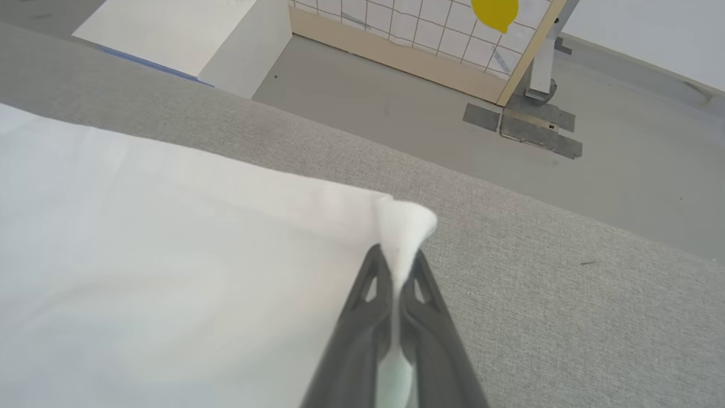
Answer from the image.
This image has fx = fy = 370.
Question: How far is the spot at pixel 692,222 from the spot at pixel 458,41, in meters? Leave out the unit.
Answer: 0.56

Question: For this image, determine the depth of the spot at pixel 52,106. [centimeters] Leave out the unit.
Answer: 26

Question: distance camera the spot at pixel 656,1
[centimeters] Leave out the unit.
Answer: 64

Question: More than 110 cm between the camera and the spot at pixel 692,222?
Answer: no

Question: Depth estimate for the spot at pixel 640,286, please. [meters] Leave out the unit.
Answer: 0.24

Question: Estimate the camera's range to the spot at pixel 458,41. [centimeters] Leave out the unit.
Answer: 67

